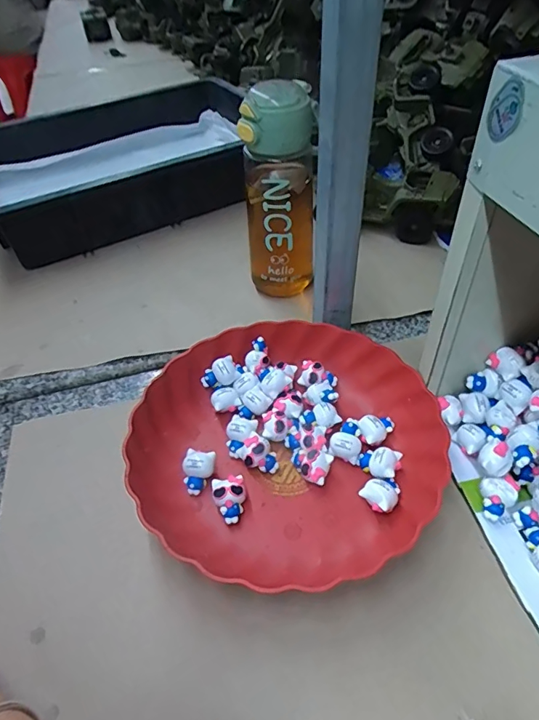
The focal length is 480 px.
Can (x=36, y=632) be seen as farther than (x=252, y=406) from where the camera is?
No

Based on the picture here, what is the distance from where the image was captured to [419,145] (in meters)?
0.675

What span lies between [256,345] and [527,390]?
0.765 ft

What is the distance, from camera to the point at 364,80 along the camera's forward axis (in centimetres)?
31.7

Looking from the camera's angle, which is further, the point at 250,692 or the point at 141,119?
the point at 141,119

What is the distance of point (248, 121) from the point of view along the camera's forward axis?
436 millimetres

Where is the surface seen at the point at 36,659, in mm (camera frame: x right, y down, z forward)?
(-152, 195, 311)

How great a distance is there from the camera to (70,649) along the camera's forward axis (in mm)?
315

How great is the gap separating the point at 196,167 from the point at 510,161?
483 millimetres

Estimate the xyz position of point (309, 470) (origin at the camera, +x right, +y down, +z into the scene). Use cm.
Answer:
(3.2, 8.8, 37.9)

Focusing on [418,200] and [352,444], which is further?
[418,200]

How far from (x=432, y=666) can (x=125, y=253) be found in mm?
587

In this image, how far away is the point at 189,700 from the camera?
0.293 metres

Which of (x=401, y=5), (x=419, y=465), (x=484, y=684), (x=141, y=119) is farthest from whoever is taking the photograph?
(x=401, y=5)

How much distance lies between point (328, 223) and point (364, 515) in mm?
235

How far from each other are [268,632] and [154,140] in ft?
2.776

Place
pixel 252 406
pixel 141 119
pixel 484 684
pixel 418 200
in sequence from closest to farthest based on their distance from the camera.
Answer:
1. pixel 484 684
2. pixel 252 406
3. pixel 418 200
4. pixel 141 119

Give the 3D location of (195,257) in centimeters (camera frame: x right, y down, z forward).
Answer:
(-10.1, -13.8, 64.3)

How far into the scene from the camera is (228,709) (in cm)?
28.9

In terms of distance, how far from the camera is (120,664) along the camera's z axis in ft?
1.015

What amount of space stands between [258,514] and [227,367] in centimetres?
14.0

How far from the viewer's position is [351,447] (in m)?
0.394

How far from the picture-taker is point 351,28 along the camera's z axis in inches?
11.54
